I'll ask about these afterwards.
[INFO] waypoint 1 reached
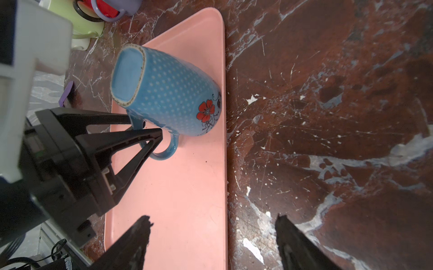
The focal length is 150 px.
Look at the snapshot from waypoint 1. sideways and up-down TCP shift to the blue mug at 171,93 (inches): left: 1.4 / up: 2.2
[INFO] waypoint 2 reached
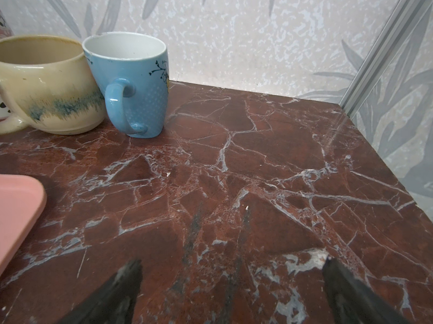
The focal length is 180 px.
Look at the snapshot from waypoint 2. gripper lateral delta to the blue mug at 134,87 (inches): left: 3.9
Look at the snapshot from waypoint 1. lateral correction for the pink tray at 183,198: left
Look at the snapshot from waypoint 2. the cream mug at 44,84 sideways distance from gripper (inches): left: 7.1
